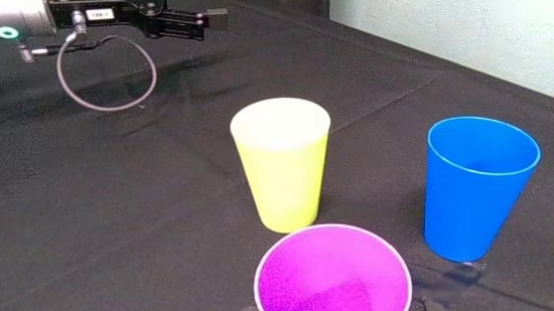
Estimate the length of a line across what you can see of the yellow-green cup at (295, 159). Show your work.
Real size ≈ 5.6 cm
Endpoints: (245, 176), (326, 149)
Apparent size = √((326 − 245)² + (176 − 149)²) = 85 px
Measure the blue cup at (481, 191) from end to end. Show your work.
Real size ≈ 9.3 cm
Endpoints: (479, 257), (485, 118)
Apparent size = √((485 − 479)² + (257 − 118)²) = 139 px
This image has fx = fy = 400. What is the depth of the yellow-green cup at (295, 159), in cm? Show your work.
Distance from the camera = focal length × real size / apparent size = 400 × 5.6 / 85 = 26.4 cm
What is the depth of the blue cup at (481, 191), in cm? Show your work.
Distance from the camera = focal length × real size / apparent size = 400 × 9.3 / 139 = 26.8 cm
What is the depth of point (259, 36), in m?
0.604
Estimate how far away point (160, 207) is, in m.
0.317
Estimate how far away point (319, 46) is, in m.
0.567
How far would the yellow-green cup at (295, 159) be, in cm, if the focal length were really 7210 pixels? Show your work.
Distance from the camera = focal length × real size / apparent size = 7210 × 5.6 / 85 = 475.0 cm
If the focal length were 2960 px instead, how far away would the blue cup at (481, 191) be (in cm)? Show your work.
Distance from the camera = focal length × real size / apparent size = 2960 × 9.3 / 139 = 198.0 cm
